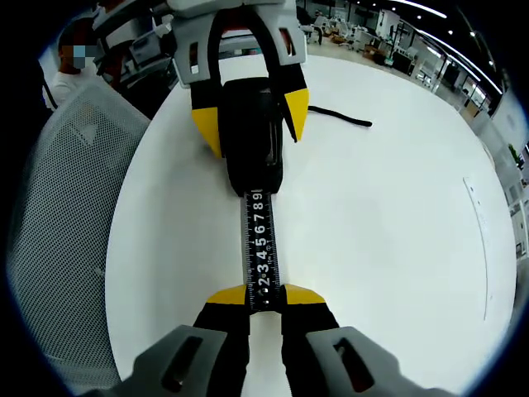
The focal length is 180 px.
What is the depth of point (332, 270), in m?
0.129
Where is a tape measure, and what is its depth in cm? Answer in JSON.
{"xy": [263, 283], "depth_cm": 11.4}
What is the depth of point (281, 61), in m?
0.097
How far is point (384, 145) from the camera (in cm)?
19.0
